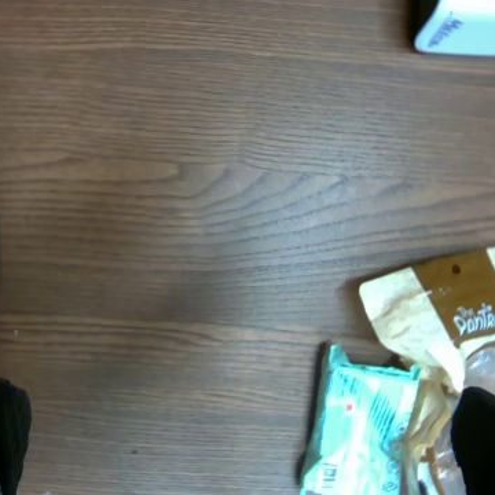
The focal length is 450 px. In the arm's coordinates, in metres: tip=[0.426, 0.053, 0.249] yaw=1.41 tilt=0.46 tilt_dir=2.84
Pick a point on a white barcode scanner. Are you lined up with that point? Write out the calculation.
White barcode scanner: pixel (486, 28)
Where the gripper would land: (212, 291)
Gap right in the picture ≈ 0.190 m
Gap up in the picture ≈ 0.190 m
Picture right, in the arm's axes = (cos(yaw), sin(yaw)) = (cos(1.41), sin(1.41)) = (0.160, 0.987)
Picture up, in the arm's axes = (-sin(yaw), cos(yaw)) = (-0.987, 0.160)
Move = gap right * picture right + gap up * picture up = 0.190 * (0.160, 0.987) + 0.190 * (-0.987, 0.160) = (-0.157, 0.218) m
Target = tip + move = (0.426, 0.053) + (-0.157, 0.218) = (0.269, 0.271) m
Distance to move = sqrt((-0.157)^2 + 0.218^2) = 0.269 m
Lined up (within 0.02 m)? 0.269 >= 0.02, so no
